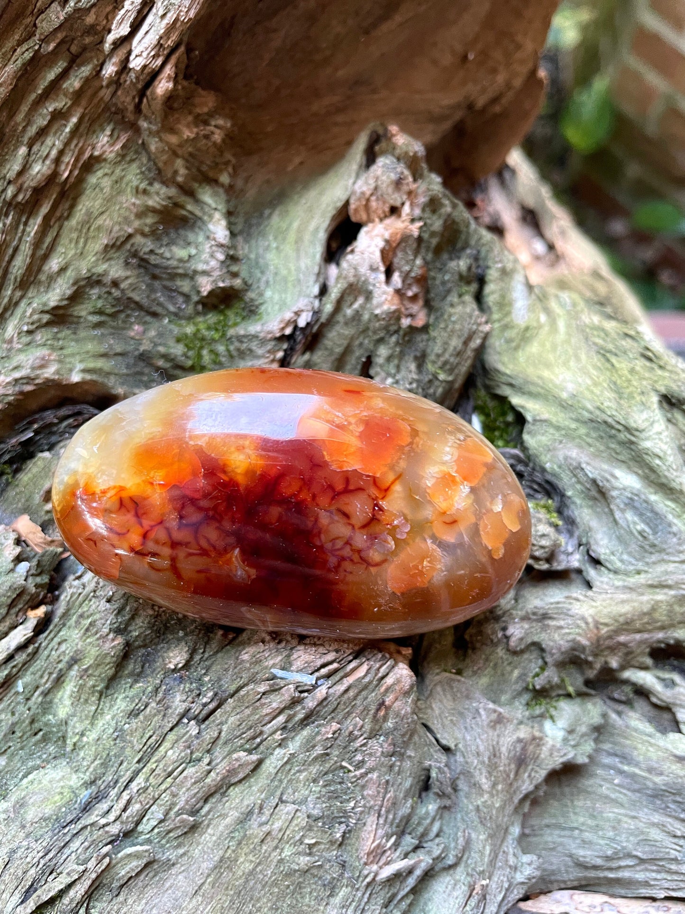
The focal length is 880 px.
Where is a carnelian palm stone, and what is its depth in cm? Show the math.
Pixel: (294, 503)
Opposite edges: (57, 478), (528, 529)
Size in pixels = sqrt((528 - 57)^2 + (529 - 478)^2) = 474 px
Actual size: about 7.1 cm
Distance from the camera = focal length * actual size / size in pixels = 880 * 7.1 / 474 = 13.2 cm
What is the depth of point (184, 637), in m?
0.141
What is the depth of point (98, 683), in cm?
13.8
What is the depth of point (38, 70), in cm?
13.9
